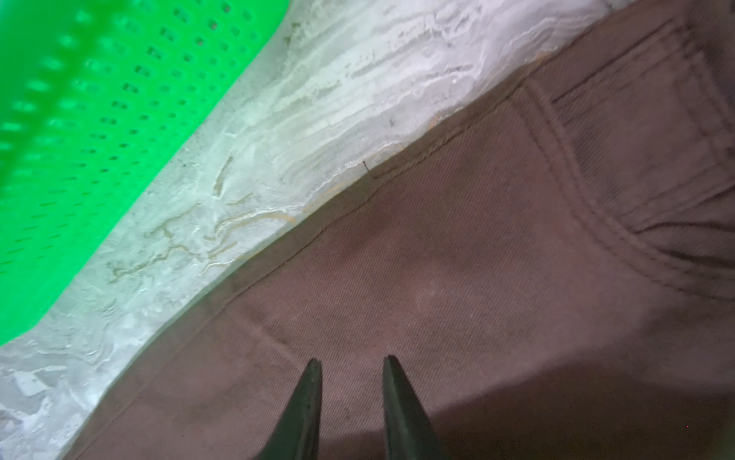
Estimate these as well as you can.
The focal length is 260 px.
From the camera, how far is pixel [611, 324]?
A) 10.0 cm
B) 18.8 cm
A)
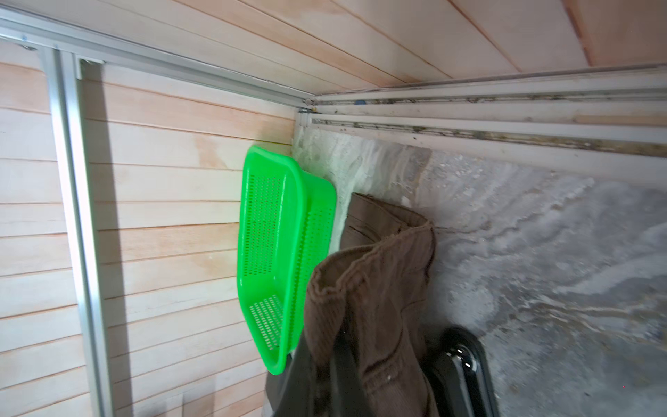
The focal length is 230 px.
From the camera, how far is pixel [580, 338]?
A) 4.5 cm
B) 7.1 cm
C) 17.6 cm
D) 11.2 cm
C)
